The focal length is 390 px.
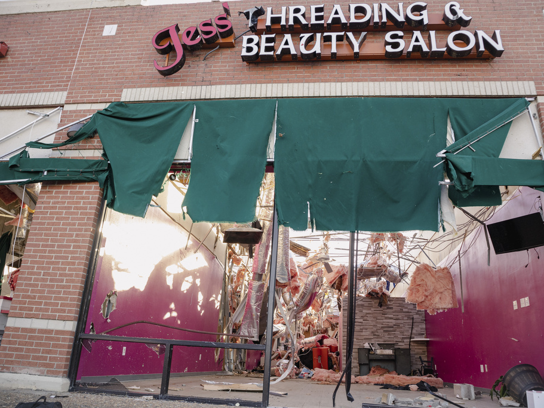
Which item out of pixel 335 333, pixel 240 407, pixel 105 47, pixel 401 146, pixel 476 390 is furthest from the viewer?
pixel 335 333

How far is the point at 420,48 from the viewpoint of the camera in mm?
6865

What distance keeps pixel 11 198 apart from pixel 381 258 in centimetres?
930

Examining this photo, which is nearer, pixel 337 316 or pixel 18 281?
pixel 18 281

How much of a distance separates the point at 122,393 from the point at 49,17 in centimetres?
768

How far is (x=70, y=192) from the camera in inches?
271

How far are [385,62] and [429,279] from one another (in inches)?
226

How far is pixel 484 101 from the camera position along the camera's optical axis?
6.55 meters

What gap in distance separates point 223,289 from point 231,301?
132 centimetres

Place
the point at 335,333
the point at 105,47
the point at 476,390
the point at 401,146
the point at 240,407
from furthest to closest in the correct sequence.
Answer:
the point at 335,333, the point at 476,390, the point at 105,47, the point at 401,146, the point at 240,407

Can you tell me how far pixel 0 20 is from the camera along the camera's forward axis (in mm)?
8674

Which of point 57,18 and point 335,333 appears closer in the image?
point 57,18

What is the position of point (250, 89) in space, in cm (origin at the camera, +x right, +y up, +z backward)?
(-39, 209, -720)

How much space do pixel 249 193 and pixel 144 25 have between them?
14.6 ft

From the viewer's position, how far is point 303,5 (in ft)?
24.9

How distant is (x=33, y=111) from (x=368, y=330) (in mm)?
13258

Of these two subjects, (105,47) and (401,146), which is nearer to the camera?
(401,146)

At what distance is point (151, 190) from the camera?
21.5 feet

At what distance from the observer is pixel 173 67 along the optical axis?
7.39 metres

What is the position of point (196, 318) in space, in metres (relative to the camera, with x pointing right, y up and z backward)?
(-2.17, -3.30, -11.39)

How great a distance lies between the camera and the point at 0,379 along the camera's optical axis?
5931 millimetres

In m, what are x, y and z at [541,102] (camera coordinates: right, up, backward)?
(4.53, 1.71, -6.44)

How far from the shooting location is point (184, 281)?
10564mm
